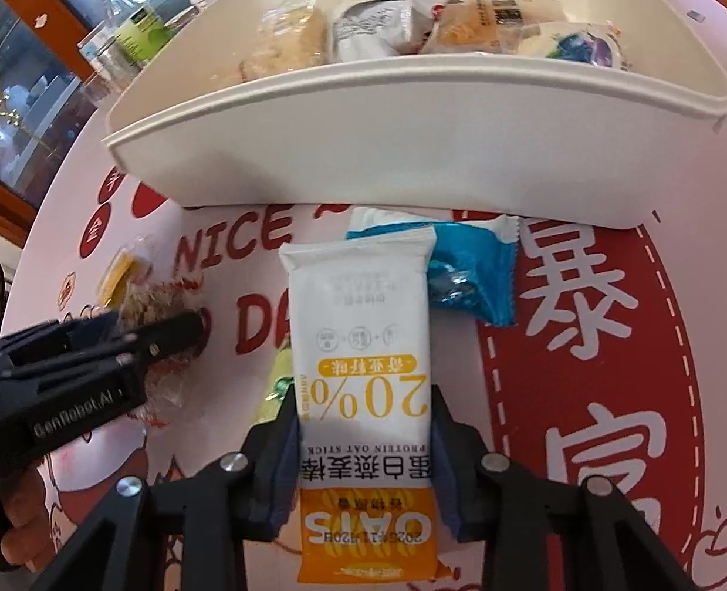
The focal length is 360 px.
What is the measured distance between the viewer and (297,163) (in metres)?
0.153

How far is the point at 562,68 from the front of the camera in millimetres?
71

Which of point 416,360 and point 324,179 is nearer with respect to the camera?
point 416,360

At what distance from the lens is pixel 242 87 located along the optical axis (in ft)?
0.359

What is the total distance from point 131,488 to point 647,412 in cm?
17.3

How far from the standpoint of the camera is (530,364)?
130mm

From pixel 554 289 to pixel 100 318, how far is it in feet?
0.768

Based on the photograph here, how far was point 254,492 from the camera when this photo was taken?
0.070 metres

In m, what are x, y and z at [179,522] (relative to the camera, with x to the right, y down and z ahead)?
(-0.041, 0.050, 0.060)

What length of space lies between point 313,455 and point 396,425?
26mm

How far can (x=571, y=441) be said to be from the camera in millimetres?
113

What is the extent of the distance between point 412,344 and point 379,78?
3.14 inches

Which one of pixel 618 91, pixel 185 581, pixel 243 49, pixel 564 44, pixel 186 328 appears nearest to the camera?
pixel 185 581

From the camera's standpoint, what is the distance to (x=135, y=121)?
189 millimetres

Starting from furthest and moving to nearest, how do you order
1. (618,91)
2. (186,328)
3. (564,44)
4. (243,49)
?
(243,49) > (186,328) > (564,44) > (618,91)

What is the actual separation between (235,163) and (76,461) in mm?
249

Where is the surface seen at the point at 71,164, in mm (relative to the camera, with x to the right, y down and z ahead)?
(-495, -225, 429)

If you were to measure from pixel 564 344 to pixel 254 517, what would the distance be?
0.125 meters

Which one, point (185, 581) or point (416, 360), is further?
point (416, 360)

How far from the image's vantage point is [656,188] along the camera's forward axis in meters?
0.099

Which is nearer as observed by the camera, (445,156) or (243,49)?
(445,156)

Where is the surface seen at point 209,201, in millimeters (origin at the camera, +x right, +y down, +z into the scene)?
(-100, -61, 213)

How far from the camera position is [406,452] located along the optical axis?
0.094m
